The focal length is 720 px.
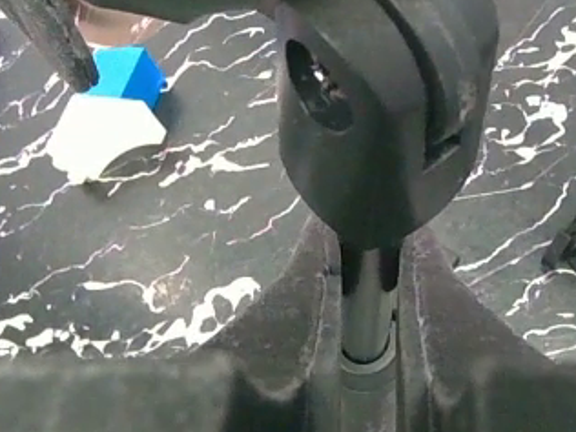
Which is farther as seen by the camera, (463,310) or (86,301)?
(86,301)

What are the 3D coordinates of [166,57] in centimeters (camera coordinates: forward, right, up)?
(47.2, -7.8, 10.4)

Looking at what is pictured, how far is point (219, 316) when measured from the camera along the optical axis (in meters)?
0.380

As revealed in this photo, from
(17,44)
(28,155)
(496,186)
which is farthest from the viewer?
(17,44)

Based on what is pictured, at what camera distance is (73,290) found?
41.3 centimetres

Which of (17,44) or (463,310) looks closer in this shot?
(463,310)

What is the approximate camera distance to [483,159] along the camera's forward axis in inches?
14.78

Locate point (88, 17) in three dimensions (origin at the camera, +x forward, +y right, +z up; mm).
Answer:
(134, -36, 37)

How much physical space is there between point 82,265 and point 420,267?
33.5cm

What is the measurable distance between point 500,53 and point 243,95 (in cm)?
15.7

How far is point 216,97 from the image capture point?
1.462 ft

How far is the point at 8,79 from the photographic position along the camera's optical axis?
503 millimetres

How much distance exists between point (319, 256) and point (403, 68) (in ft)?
0.135

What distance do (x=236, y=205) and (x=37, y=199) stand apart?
4.99 inches

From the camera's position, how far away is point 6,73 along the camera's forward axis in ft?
1.660

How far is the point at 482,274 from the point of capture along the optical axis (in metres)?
0.348

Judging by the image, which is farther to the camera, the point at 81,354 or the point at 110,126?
the point at 110,126

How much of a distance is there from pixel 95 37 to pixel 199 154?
0.286 metres

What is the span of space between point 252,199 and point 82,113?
0.111m

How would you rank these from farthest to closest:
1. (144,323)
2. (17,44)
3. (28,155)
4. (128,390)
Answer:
1. (17,44)
2. (28,155)
3. (144,323)
4. (128,390)

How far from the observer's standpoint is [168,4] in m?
0.102

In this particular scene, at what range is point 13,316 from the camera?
0.417m

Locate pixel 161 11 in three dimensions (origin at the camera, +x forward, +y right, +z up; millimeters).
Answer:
(104, -18, 30)
